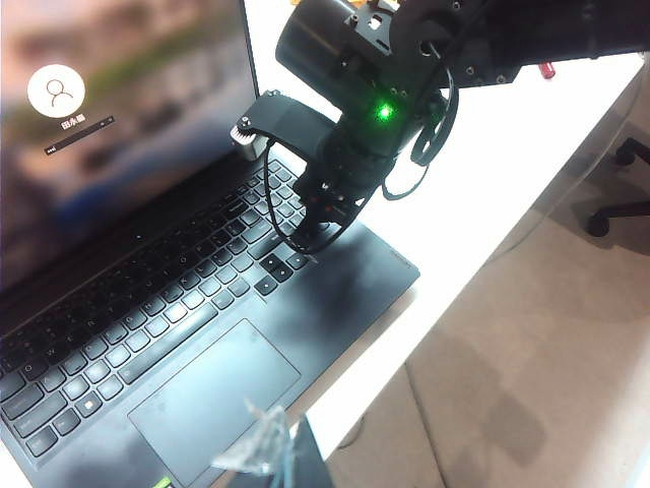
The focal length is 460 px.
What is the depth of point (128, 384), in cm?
38.3
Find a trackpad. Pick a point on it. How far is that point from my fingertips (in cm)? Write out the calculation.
Where the fingertips would meet: at (288, 430), depth ≈ 9.5 cm
Trackpad: at (209, 398), depth ≈ 38.1 cm
Forward = object depth - fingertip depth = 38.1 - 9.5 = 28.6 cm
Right of the fingertips ≈ -9.3 cm
Down from the fingertips ≈ 8.8 cm
Total distance = √(forward² + right² + down²) = √(28.6² + (-9.3)² + 8.8²) = 31.3 cm
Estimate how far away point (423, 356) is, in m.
1.24
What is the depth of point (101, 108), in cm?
37.0
